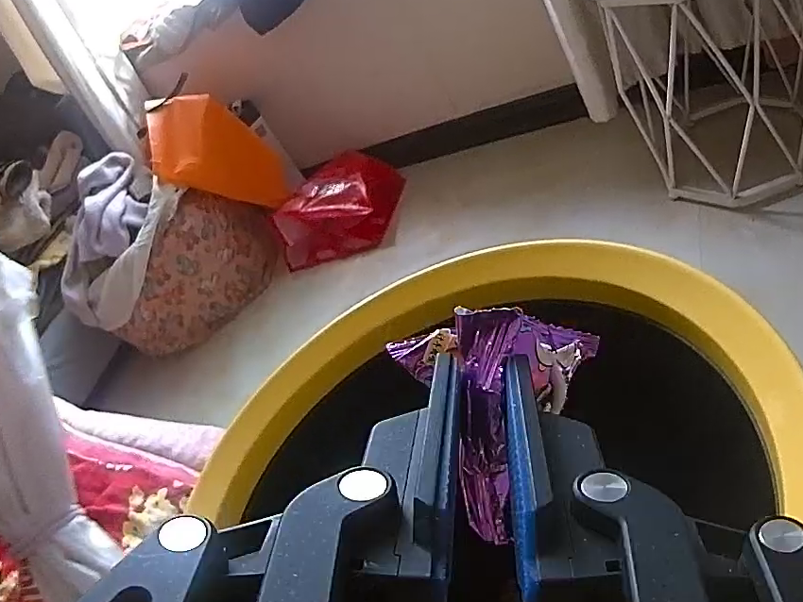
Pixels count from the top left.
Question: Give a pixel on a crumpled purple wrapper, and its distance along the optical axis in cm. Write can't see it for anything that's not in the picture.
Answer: x=486, y=356, 12.5 cm

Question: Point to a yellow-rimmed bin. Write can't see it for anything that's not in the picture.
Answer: x=750, y=338

